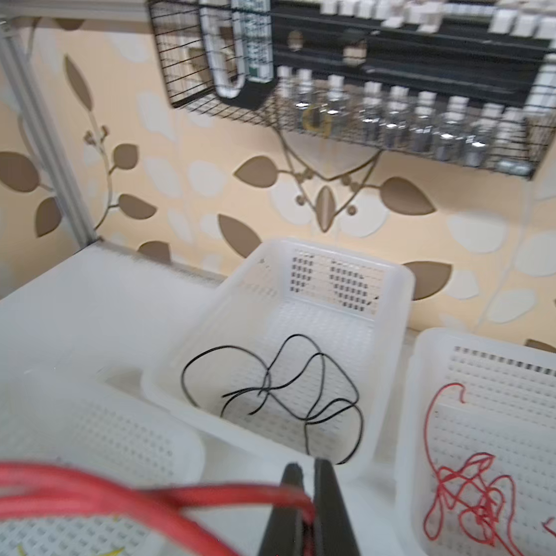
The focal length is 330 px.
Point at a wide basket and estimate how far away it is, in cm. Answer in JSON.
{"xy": [326, 293], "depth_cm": 61.0}
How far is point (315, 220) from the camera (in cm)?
56.9
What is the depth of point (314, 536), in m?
0.071
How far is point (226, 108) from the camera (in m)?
0.370
